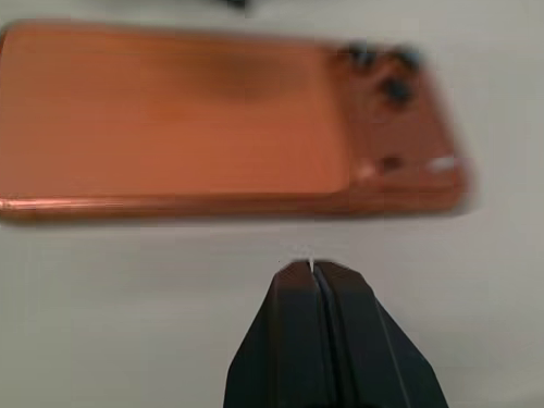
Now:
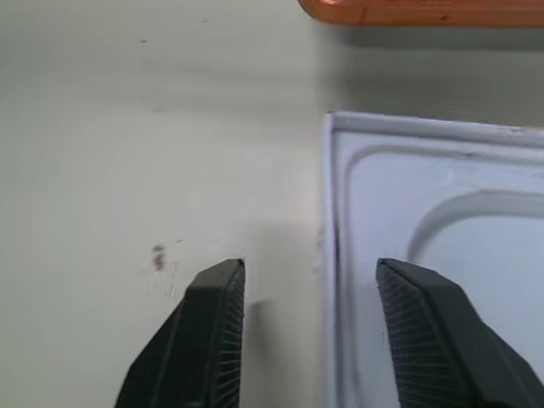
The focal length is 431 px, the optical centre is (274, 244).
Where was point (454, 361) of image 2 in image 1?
on the gripper
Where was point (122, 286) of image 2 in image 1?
out of view
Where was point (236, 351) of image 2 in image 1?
on the gripper
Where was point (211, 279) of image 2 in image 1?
on the gripper
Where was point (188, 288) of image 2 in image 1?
on the gripper
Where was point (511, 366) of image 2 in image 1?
on the gripper
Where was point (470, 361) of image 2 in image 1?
on the gripper
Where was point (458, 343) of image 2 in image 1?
on the gripper
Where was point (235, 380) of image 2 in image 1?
on the gripper
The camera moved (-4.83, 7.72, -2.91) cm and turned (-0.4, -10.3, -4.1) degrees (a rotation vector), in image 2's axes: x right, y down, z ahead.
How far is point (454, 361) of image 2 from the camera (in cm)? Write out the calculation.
In image 1: it moves with the camera, so can't triangulate
Depth by eye ~ 6.2 cm
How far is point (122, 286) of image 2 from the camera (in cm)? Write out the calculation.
In image 1: out of view, so can't triangulate
Depth by eye ~ 11.9 cm
